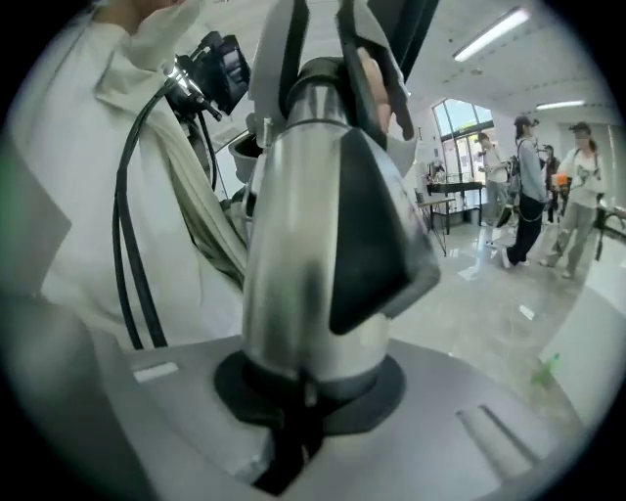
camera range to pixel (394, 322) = 100.2 cm
